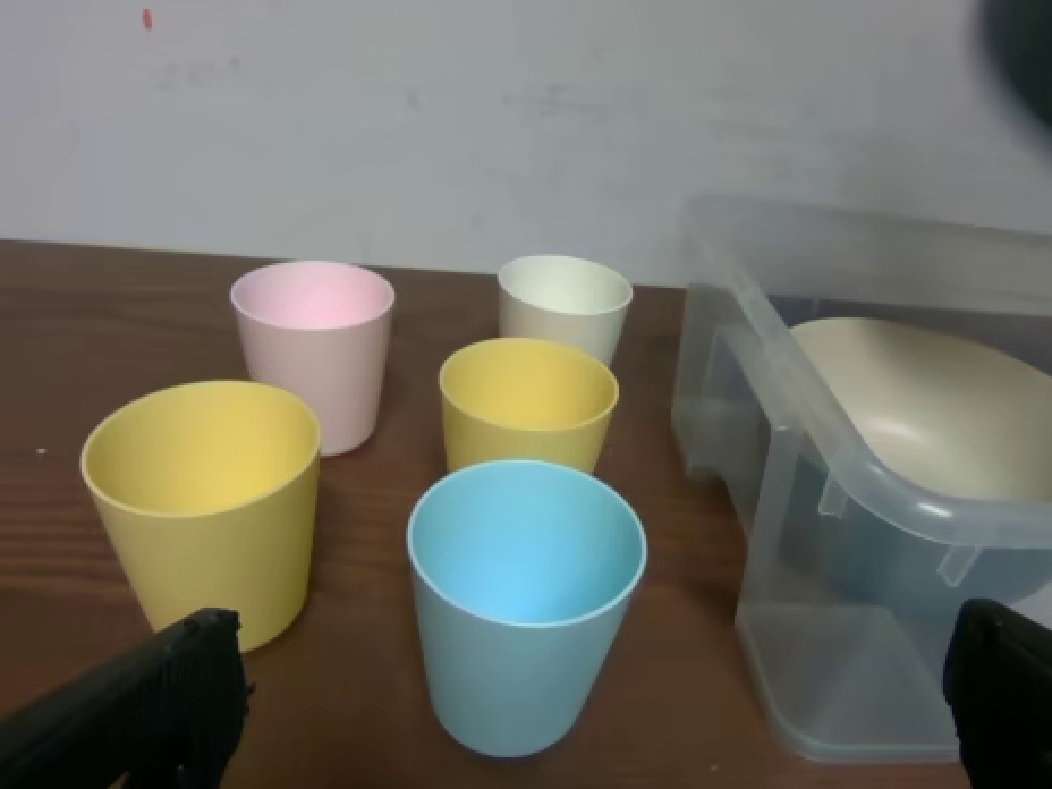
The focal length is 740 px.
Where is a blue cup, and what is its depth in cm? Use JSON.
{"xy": [527, 538], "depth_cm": 27.6}
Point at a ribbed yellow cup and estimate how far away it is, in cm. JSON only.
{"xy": [200, 459], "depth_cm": 29.2}
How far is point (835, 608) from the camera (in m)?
0.234
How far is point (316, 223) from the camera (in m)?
0.571
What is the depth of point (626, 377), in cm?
49.8
